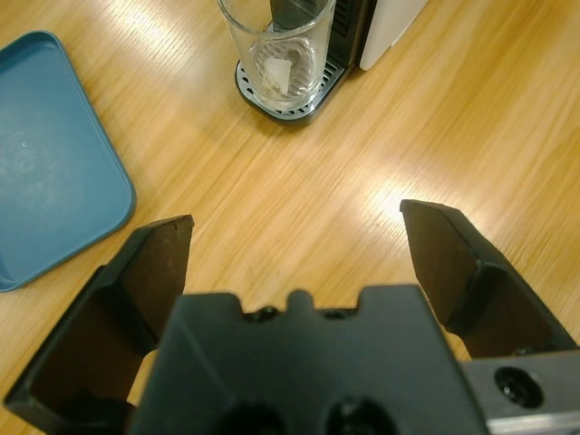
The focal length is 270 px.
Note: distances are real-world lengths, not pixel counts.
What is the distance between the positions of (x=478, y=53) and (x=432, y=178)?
5.53 inches

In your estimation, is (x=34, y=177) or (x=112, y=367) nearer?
(x=112, y=367)

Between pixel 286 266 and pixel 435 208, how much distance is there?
0.17 m

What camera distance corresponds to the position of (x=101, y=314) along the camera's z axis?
7.1cm

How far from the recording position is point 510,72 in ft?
0.86

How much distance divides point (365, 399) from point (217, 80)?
303mm

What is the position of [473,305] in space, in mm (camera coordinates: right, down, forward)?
(53, 21, 80)

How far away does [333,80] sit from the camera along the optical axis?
0.782 ft

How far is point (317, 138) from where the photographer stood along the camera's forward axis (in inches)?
10.23

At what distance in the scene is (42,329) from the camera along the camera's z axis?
24.5 cm

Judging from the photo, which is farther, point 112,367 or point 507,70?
point 507,70

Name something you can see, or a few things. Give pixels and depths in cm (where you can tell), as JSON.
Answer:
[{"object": "empty-looking clear glass", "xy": [283, 50]}, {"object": "teal tray", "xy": [45, 190], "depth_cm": 25.8}]

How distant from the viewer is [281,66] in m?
0.18

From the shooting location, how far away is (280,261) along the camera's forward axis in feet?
0.81

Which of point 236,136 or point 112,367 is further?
point 236,136

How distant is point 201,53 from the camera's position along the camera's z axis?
27.1cm

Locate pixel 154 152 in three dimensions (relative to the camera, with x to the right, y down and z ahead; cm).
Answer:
(-13.8, -8.0, 26.1)

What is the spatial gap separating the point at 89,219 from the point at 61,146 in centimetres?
8.2
